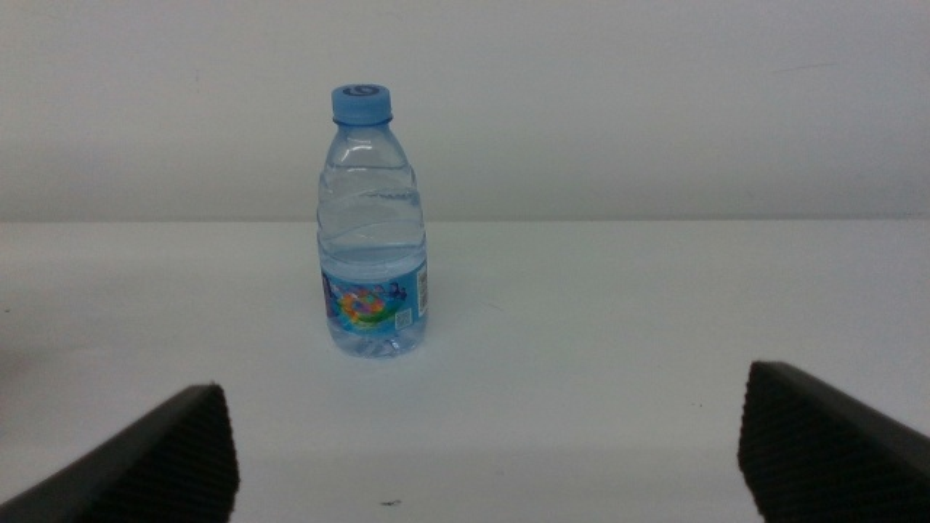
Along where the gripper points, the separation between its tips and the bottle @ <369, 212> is 9.7 in.
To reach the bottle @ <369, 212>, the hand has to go left.
